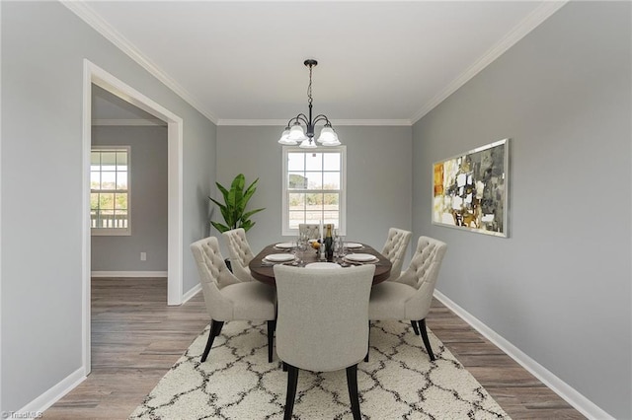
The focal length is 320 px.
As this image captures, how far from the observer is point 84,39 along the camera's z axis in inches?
88.7

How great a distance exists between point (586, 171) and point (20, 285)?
128 inches

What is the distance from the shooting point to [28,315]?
71.9 inches

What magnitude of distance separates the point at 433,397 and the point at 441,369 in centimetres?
39

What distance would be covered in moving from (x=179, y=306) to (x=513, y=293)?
3.48m

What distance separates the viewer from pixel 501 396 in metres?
2.06

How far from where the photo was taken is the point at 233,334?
9.84 feet

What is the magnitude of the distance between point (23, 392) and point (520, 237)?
3387mm

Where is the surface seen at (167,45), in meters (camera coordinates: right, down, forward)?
(-1.26, -1.40, 2.76)

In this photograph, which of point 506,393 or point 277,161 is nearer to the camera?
point 506,393

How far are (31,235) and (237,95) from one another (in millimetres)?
2805

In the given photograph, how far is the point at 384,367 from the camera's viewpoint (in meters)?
2.42

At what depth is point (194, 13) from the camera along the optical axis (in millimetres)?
2275

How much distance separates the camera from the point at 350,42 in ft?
8.79

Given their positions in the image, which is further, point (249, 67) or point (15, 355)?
point (249, 67)

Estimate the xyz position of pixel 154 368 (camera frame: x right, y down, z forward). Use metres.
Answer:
(-1.20, 1.18, 2.41)

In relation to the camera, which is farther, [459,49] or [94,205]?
[94,205]

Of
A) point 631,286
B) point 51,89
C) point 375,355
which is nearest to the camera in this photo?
point 631,286

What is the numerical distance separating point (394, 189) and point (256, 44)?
3.36 m

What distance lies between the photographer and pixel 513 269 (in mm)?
2609

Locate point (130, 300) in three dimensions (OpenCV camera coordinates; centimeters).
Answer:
(-233, 114, 408)

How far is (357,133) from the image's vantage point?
5328 mm

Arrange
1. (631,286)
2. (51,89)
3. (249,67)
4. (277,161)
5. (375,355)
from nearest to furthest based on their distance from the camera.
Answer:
1. (631,286)
2. (51,89)
3. (375,355)
4. (249,67)
5. (277,161)
